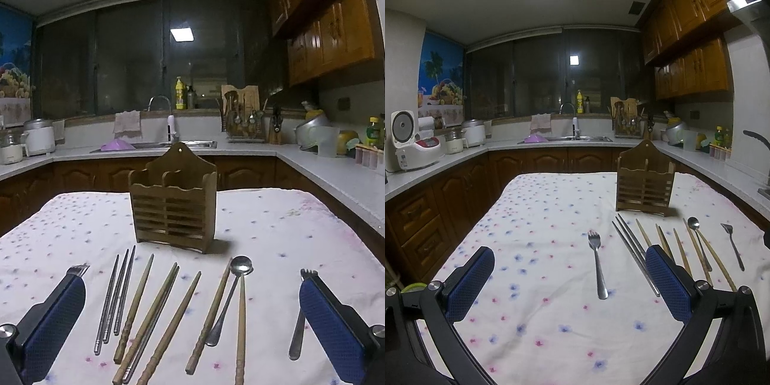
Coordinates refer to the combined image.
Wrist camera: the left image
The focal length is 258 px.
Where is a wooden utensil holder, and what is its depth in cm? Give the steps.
Pixel: (174, 203)
Endpoints: (170, 246), (174, 141)
Apparent span = √((174 − 170)² + (246 − 141)²) = 105 px
Physical span ≈ 19.7 cm
Distance from the camera = focal length × physical span ÷ apparent span = 258 × 19.7 ÷ 105 = 48.4 cm
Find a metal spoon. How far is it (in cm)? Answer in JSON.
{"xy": [229, 297], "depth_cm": 33.0}
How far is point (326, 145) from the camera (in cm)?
118.4
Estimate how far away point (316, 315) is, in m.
0.09
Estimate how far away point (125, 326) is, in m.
0.28
